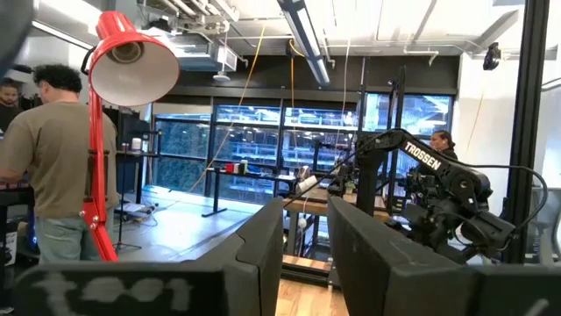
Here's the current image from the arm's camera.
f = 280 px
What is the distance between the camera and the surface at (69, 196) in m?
about 1.49 m
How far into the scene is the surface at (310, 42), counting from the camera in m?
about 3.28 m
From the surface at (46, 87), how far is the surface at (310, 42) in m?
about 2.57 m
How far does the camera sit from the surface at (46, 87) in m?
about 1.55 m
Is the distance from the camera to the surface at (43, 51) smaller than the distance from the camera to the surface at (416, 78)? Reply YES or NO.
YES
